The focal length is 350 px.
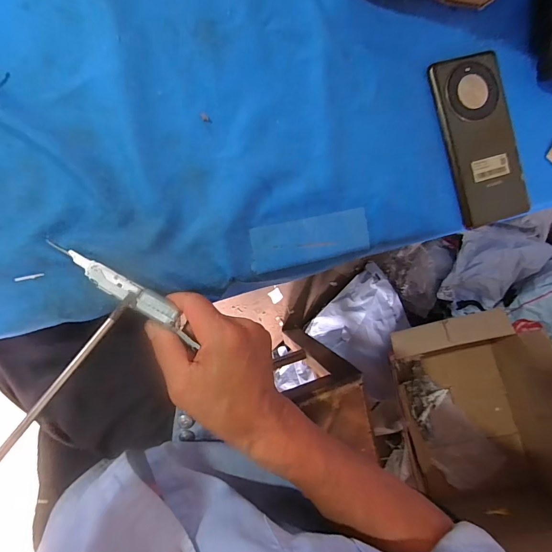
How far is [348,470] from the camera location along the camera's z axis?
0.933ft

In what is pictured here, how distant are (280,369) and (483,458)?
56.6cm

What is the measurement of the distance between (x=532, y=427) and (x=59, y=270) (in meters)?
1.037

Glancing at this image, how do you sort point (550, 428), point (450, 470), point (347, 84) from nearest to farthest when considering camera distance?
point (347, 84)
point (550, 428)
point (450, 470)

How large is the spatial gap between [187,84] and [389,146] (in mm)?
194

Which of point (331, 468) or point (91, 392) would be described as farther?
point (91, 392)

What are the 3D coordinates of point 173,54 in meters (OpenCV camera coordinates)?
(-0.089, -0.192, 0.308)

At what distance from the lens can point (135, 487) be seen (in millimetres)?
305

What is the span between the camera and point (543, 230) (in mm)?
766

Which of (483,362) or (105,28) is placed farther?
(483,362)

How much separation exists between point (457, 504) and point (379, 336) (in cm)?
46.1

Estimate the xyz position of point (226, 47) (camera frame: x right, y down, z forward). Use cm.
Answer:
(-4.4, -20.3, 31.6)

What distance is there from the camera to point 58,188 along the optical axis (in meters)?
0.296

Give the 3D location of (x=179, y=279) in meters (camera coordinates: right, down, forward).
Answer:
(-0.085, 0.003, 0.310)

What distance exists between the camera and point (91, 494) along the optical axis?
0.321m

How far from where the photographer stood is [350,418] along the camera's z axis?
22.57 inches

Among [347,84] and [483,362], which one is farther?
[483,362]

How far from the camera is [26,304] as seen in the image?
0.296m

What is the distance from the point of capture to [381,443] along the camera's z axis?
988 millimetres

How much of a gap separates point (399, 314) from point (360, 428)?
19.27 inches

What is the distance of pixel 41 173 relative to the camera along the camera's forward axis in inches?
11.55

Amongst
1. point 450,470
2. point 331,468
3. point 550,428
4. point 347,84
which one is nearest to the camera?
point 331,468
